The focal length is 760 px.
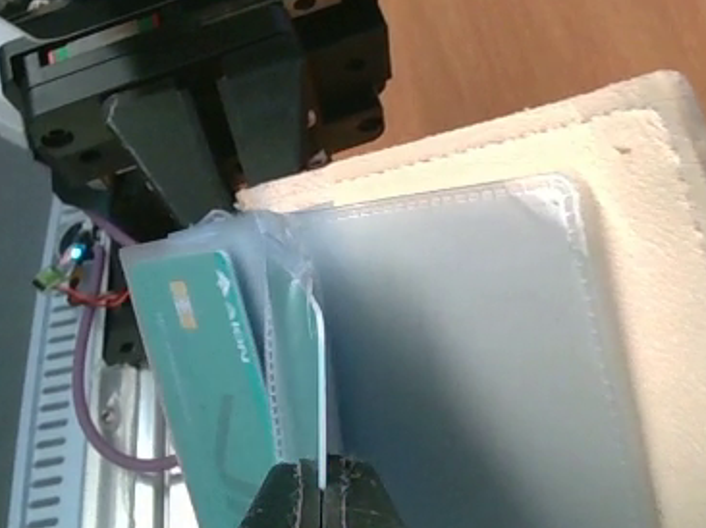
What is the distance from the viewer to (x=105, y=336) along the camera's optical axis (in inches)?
17.57

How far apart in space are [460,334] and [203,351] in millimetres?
65

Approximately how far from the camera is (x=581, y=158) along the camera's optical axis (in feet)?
0.34

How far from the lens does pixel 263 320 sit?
0.14 metres

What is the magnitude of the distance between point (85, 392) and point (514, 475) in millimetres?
377

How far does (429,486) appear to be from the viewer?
112 millimetres

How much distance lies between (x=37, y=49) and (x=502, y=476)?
0.505 feet

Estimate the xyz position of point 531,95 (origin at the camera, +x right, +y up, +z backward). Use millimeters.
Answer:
(116, 111, -498)

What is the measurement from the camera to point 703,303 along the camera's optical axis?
10.1 centimetres

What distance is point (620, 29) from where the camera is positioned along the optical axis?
51.5 centimetres

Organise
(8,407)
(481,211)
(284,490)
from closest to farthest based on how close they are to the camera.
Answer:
(284,490) → (481,211) → (8,407)

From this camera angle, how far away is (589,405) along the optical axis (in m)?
0.10

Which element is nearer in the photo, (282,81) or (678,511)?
(678,511)

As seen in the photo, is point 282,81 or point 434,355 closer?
point 434,355

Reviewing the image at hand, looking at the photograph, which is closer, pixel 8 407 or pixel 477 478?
pixel 477 478

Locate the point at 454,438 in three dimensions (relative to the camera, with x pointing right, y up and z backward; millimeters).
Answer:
(14, -25, -110)

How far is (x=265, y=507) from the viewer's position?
0.08m

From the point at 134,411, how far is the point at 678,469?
0.37 m

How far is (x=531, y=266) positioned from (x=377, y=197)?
26 mm

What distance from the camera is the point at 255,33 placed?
0.596 feet

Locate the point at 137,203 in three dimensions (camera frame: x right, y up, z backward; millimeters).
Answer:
(-114, 32, -397)

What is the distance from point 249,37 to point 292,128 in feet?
0.08

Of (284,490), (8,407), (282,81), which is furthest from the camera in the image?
(8,407)
